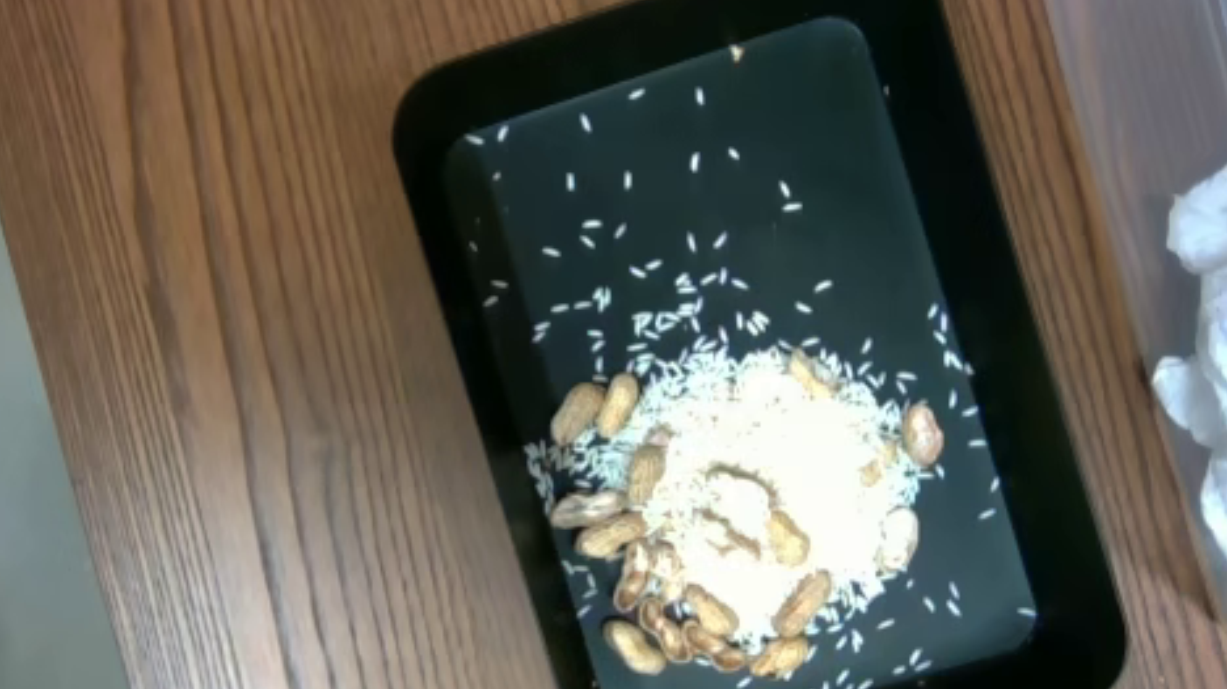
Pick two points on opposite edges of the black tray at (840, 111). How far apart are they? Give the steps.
Physical size ≈ 19.1 cm
Opposite edges: (495, 464), (1027, 304)
Apparent size = √((1027 − 495)² + (464 − 304)²) = 556 px
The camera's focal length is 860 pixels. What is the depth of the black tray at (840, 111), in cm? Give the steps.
Depth = focal length × physical size ÷ apparent size = 860 × 19.1 ÷ 556 = 29.5 cm
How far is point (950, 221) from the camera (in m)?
0.302
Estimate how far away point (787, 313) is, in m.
0.318
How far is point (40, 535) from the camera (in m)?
1.181
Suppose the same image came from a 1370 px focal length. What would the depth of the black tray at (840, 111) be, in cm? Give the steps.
Depth = focal length × physical size ÷ apparent size = 1370 × 19.1 ÷ 556 = 47.1 cm
